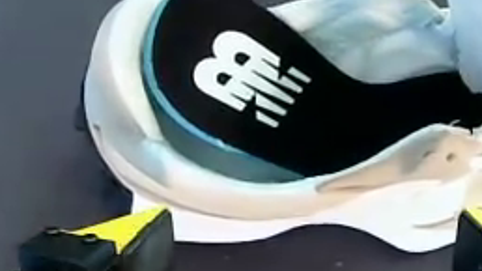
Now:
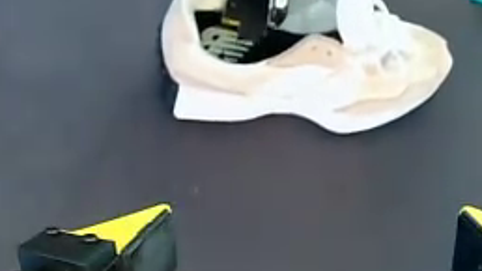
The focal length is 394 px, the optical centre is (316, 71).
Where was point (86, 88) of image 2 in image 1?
out of view
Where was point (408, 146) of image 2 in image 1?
out of view
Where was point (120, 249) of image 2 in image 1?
on the gripper
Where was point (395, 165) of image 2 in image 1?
out of view
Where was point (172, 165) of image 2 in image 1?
out of view
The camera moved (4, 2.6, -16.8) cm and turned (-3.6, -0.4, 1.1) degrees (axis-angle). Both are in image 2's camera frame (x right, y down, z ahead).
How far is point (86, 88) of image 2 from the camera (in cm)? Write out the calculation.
Match in image 1: out of view, so can't triangulate
Depth by eye ≈ 34.8 cm
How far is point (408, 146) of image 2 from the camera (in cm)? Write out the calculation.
Match in image 1: out of view, so can't triangulate
Depth by eye ≈ 39.7 cm
